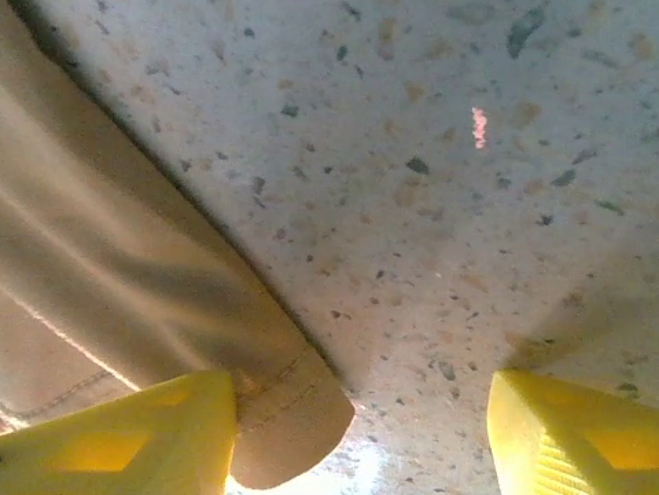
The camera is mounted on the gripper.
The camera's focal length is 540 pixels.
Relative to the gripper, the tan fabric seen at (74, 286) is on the left.
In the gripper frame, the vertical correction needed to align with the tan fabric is 1.2 cm up.
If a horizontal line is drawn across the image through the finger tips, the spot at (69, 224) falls above it.
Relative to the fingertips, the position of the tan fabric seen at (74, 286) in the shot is higher.
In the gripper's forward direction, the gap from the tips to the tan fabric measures 1.5 cm.
